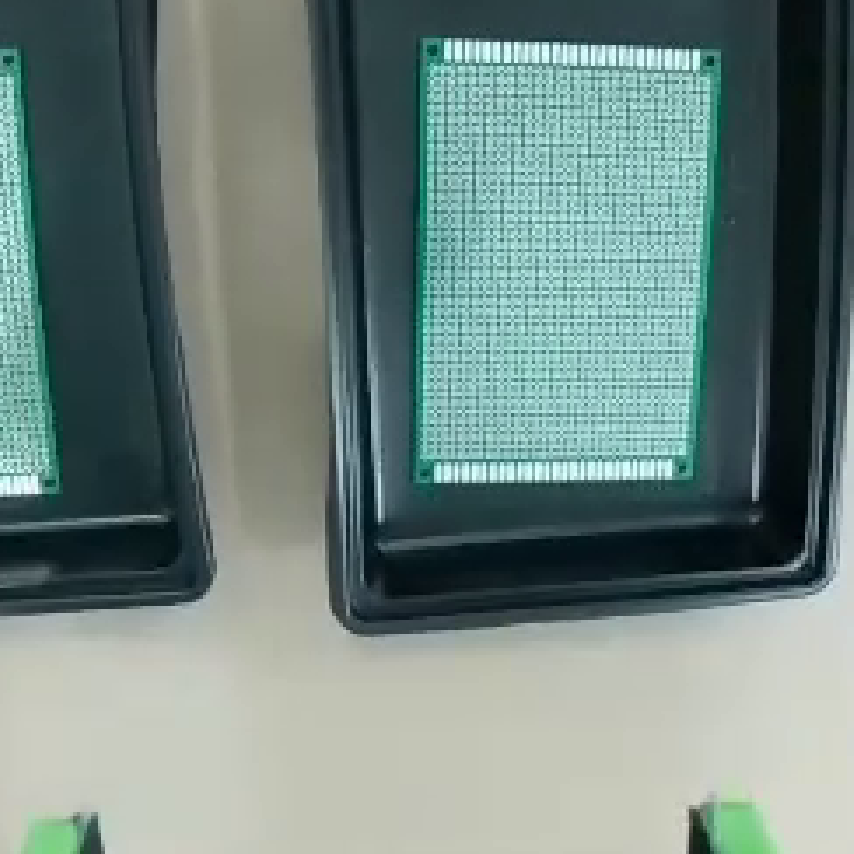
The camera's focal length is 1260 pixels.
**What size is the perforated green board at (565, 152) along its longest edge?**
about 0.118 meters

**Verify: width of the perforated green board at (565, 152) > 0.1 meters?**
no

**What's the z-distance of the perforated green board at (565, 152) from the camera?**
about 0.321 meters

